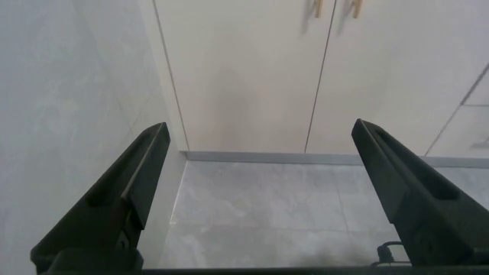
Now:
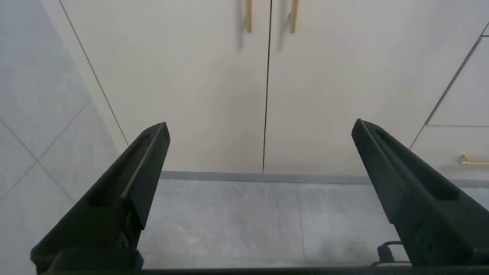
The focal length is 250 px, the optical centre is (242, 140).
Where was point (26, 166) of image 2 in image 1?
[122, 133]
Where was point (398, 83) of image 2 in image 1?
[440, 65]
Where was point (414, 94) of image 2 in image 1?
[454, 75]
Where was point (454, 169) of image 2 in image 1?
[485, 147]
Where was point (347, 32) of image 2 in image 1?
[401, 18]
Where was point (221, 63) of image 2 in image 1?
[285, 46]
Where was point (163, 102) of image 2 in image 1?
[225, 83]
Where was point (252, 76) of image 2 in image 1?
[310, 58]
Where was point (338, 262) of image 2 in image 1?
[377, 232]
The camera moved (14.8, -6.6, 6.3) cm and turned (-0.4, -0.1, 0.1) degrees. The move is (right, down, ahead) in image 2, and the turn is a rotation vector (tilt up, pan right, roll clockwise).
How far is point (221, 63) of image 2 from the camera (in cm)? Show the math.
In image 1: (285, 46)
Lens distortion: small
With the camera's turn undone = (285, 46) rotated by (0.4, 0.1, -0.1) degrees = (285, 44)
Parallax in x = 285 - 221 = 64 px
Pixels from centre = 285 - 242 = 43 px
Depth = (focal length × move right - pixels from centre × move ahead) / parallax = (250 × 14.8 - 43 × 6.3) / 64 = (3700 - 270.9) / 64 = 3429.1 / 64 = 53.6 cm
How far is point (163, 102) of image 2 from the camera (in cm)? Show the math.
In image 1: (225, 83)
Lens distortion: small
With the camera's turn undone = (225, 83) rotated by (0.4, 0.1, -0.1) degrees = (225, 81)
Parallax in x = 225 - 163 = 62 px
Pixels from centre = 225 - 242 = -17 px
Depth = (focal length × move right - pixels from centre × move ahead) / parallax = (250 × 14.8 - (-17) × 6.3) / 62 = (3700 - (-107.1)) / 62 = 3807.1 / 62 = 61.4 cm
